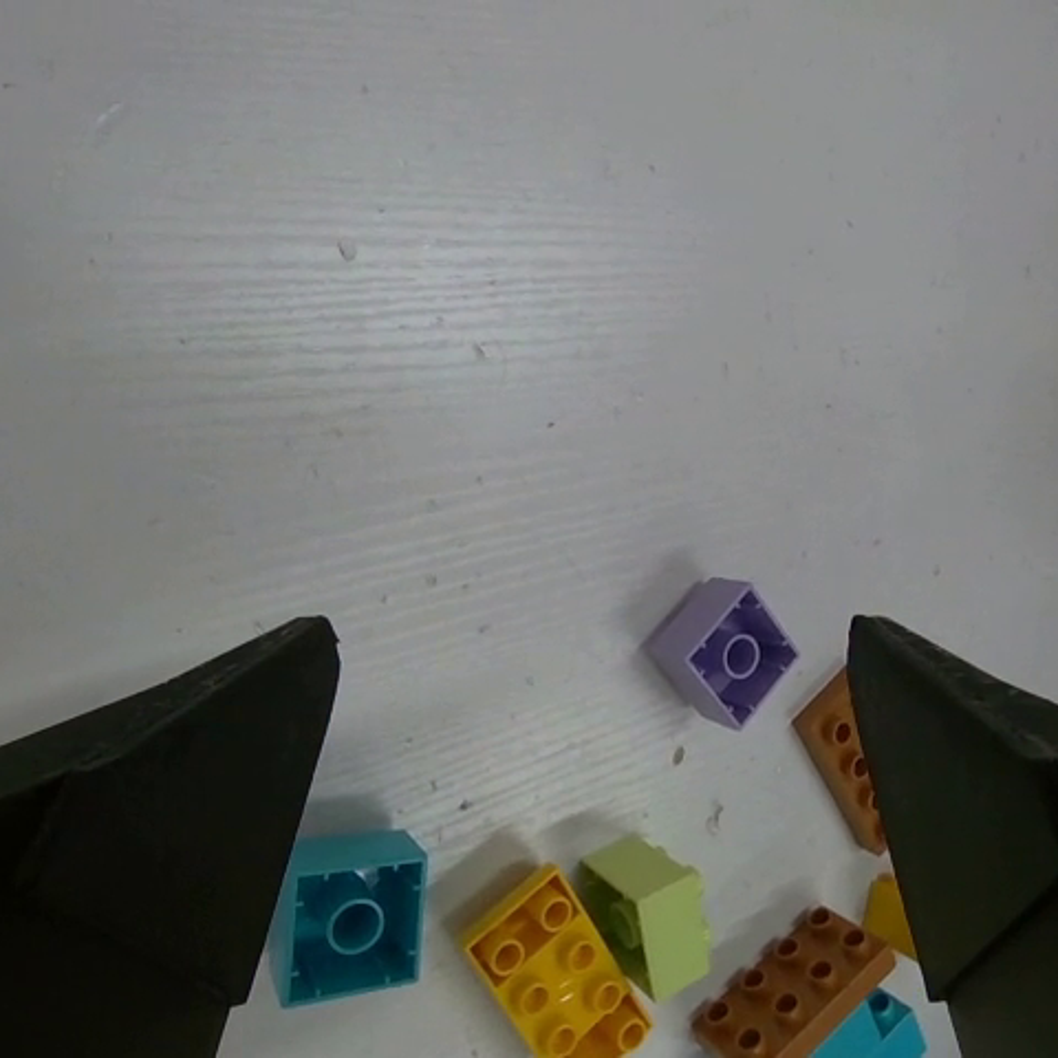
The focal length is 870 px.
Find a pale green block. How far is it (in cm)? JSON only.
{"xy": [640, 893], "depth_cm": 23.2}
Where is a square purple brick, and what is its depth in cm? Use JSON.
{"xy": [724, 649], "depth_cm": 24.9}
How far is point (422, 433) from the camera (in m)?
0.222
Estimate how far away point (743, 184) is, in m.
0.270
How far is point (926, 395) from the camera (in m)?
0.319
